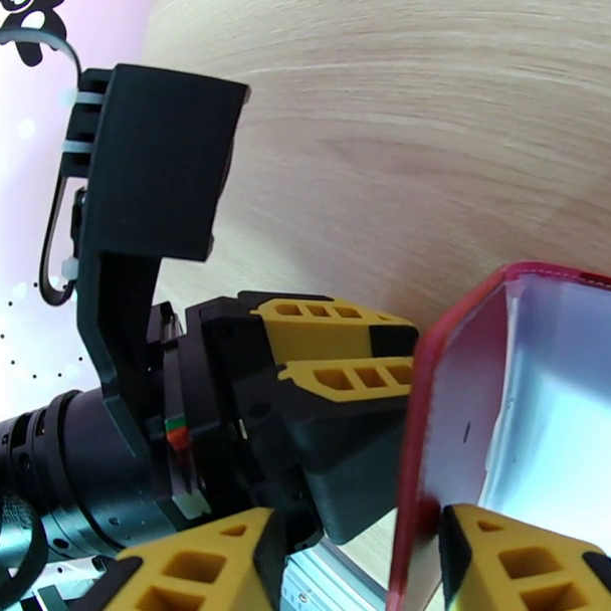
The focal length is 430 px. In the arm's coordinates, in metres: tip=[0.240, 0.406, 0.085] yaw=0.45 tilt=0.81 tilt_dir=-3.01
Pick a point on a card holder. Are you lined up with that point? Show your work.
Card holder: pixel (570, 389)
Going straight down, the gripper lands at: (511, 416)
Error right in the picture: about 0.020 m
Error up in the picture: about 0.016 m
Picture right, in the arm's axes = (cos(yaw), sin(yaw)) = (cos(0.45), sin(0.45)) = (0.900, 0.435)
Picture up, in the arm's axes = (-sin(yaw), cos(yaw)) = (-0.435, 0.900)
Move = error right * picture right + error up * picture up = 0.020 * (0.900, 0.435) + 0.016 * (-0.435, 0.900) = (0.011, 0.023) m
Target = tip + move = (0.240, 0.406) + (0.011, 0.023) = (0.251, 0.429) m
Distance to move = sqrt(0.011^2 + 0.023^2) = 0.025 m
Lined up (within 0.02 m)? 0.025 >= 0.02, so no
